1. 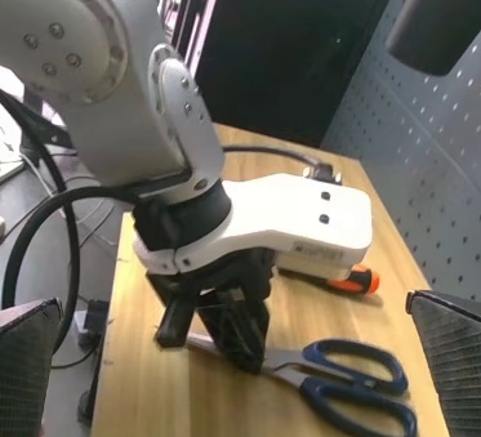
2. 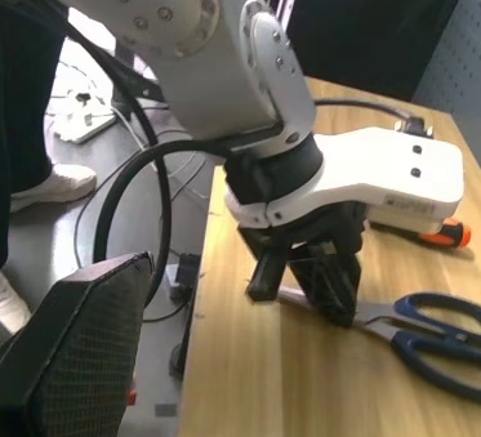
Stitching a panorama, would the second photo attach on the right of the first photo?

no

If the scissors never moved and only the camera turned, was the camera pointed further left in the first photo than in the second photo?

no

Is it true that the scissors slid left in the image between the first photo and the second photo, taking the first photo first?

no

